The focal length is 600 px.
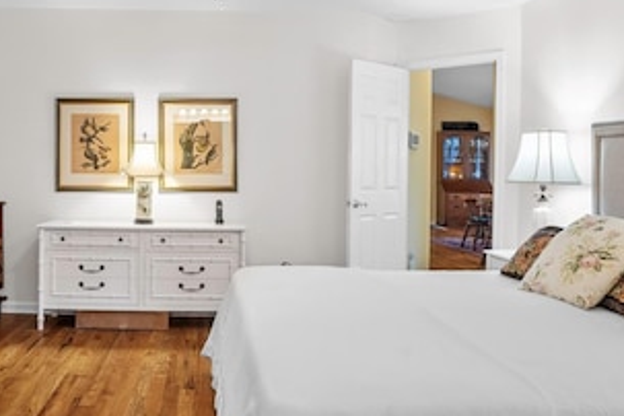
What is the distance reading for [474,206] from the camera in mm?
11229

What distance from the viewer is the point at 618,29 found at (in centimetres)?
374

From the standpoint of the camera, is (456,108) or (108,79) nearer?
(108,79)

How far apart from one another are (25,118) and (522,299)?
3895 mm

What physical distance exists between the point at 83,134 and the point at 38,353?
1823mm

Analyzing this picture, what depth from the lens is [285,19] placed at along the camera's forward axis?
16.4ft

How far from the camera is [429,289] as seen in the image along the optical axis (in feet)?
9.30

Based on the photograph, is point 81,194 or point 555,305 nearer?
point 555,305

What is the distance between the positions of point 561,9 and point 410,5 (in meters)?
1.07

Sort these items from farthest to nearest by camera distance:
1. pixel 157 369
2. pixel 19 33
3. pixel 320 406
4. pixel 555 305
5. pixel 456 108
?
pixel 456 108 → pixel 19 33 → pixel 157 369 → pixel 555 305 → pixel 320 406

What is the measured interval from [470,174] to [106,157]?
9382 millimetres

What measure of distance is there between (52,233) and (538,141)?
341 centimetres

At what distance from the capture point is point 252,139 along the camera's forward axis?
499 cm

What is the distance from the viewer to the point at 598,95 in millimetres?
3925

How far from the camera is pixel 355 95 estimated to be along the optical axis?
4873 millimetres

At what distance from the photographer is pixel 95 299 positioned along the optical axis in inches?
174

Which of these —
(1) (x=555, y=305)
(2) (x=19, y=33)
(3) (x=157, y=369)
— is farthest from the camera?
(2) (x=19, y=33)

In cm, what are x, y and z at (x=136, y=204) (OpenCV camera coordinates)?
(-142, -3, 468)

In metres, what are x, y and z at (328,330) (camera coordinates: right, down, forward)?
(0.04, 0.41, 2.10)

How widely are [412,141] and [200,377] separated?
4390 mm

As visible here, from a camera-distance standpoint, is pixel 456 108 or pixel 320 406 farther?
pixel 456 108

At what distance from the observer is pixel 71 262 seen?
4376 mm

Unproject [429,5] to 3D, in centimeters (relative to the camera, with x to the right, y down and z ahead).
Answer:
(88, -160, 483)
